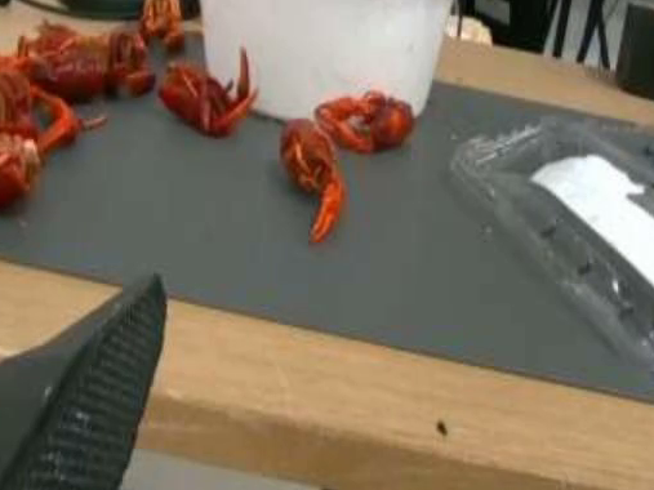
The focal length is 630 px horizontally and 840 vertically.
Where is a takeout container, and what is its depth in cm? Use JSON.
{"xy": [333, 13], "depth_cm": 42.7}
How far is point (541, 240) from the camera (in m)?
0.345
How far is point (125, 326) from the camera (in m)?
0.101
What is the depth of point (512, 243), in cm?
37.3
